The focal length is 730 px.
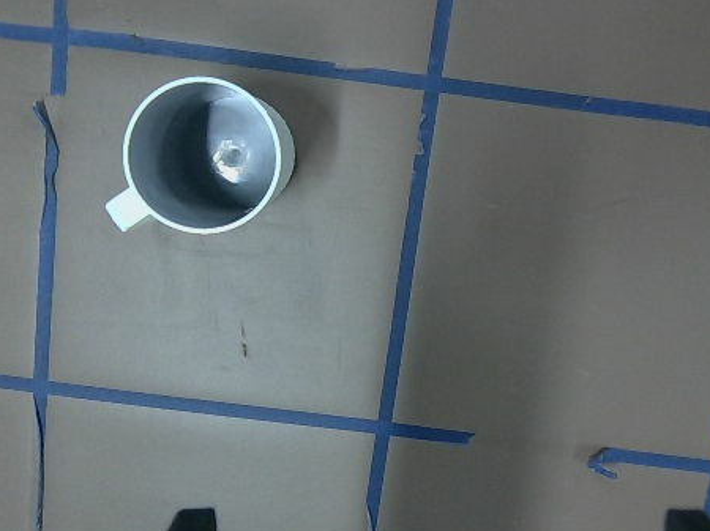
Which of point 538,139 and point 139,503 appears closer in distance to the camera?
point 538,139

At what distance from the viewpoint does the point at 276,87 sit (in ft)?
1.555

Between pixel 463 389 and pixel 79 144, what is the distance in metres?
0.306

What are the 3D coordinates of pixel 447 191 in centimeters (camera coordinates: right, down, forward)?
(6.1, -4.9, 48.2)

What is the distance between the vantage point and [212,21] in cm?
46.8

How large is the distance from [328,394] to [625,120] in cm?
27.2

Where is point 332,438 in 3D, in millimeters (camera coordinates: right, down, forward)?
(-16, 123, 517)

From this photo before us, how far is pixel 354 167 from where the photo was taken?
48.1 centimetres

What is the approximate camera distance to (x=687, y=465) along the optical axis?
0.511 m

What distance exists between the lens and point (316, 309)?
50.0 centimetres

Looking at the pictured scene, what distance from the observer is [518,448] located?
513mm

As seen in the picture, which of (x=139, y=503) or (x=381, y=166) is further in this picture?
(x=139, y=503)

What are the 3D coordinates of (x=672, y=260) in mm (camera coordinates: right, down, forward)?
(214, -3, 485)

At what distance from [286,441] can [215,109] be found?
0.768 feet

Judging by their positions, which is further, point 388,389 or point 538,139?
point 388,389

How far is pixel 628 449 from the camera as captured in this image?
511 millimetres

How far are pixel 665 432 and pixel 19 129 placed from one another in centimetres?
48.5

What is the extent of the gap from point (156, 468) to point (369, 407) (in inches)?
6.25

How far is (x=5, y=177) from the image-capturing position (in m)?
0.491

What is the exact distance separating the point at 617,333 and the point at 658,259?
5.7 cm

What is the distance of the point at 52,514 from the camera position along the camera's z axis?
535 mm
